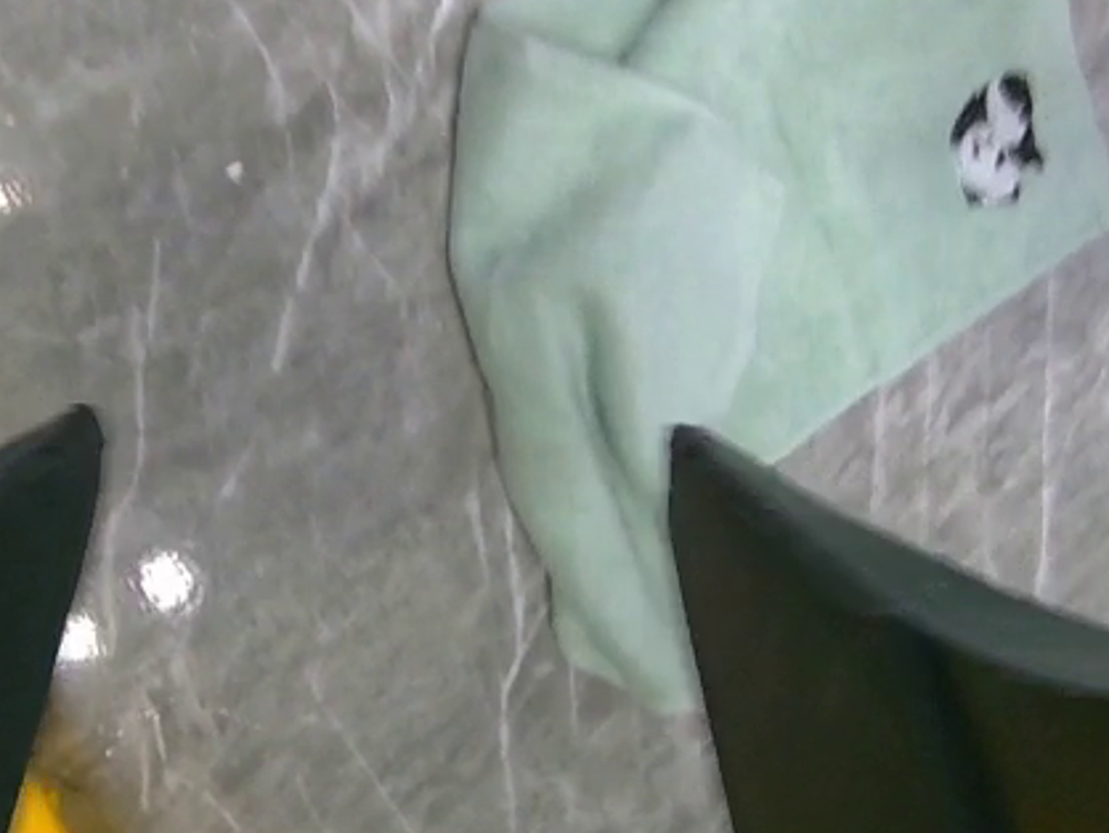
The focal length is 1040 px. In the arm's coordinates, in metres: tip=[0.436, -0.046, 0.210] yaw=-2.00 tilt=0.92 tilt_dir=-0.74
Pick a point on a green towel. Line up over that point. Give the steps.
Green towel: at (717, 229)
Where the gripper would land: (182, 362)
Gap right in the picture ~ 0.206 m
Gap up in the picture ~ 0.050 m
Picture right, in the arm's axes = (cos(yaw), sin(yaw)) = (cos(-2.00), sin(-2.00)) = (-0.416, -0.909)
Picture up, in the arm's axes = (-sin(yaw), cos(yaw)) = (0.909, -0.416)
Move = gap right * picture right + gap up * picture up = 0.206 * (-0.416, -0.909) + 0.050 * (0.909, -0.416) = (-0.040, -0.208) m
Goal = tip + move = (0.436, -0.046) + (-0.040, -0.208) = (0.396, -0.254) m
Distance to move = sqrt((-0.040)**2 + (-0.208)**2) = 0.212 m
Lined up already (within 0.02 m)? 0.212 >= 0.02, so no
